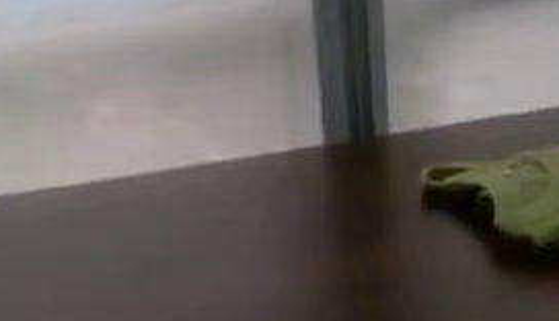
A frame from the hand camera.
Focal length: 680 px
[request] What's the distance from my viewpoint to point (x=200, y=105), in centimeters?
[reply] 93.3 cm.
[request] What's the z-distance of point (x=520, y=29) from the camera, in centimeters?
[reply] 99.4 cm.
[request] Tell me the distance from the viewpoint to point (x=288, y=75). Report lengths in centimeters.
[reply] 94.9 cm.
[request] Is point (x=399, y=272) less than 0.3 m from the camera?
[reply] No.
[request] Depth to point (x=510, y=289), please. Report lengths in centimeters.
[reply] 45.4 cm.
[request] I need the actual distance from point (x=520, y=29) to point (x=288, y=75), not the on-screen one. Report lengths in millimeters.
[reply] 333 mm.
